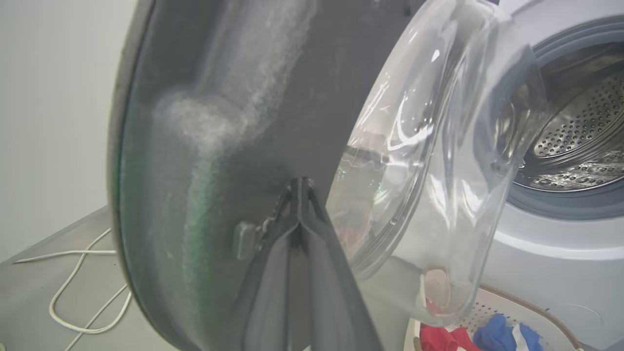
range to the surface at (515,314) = 47.1 cm.
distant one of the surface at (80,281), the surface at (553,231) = The surface at (80,281).
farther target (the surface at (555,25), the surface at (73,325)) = The surface at (73,325).
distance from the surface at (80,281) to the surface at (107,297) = 11.3 cm.
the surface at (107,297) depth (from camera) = 58.2 cm.
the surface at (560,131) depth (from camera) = 38.7 cm.
